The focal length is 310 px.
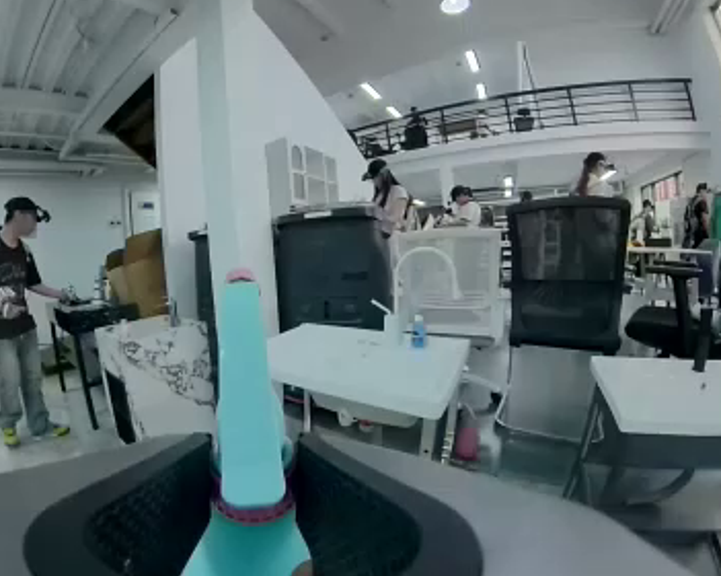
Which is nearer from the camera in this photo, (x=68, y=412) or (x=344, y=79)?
(x=68, y=412)

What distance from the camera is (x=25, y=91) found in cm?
144.4

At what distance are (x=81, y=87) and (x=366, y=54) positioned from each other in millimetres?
5662

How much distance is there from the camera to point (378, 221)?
1.492m

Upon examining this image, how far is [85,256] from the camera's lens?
3151mm

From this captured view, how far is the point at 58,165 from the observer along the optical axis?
2656mm

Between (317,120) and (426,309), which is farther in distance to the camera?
(317,120)

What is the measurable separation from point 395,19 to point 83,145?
6113 millimetres

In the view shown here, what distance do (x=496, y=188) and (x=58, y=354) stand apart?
7.262m

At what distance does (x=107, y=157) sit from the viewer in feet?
9.680

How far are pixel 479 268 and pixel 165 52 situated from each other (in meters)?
2.412

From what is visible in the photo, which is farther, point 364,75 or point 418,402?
point 364,75

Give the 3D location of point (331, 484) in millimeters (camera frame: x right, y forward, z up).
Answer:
(-5, 82, -57)

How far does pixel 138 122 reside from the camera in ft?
8.197

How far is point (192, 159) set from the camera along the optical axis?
1.985 metres

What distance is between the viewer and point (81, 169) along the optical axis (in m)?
2.873

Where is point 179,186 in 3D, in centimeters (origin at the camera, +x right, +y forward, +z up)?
(-126.3, 190.2, 75.8)

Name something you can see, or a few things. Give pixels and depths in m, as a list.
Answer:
- bottle [243,480]: 0.070 m
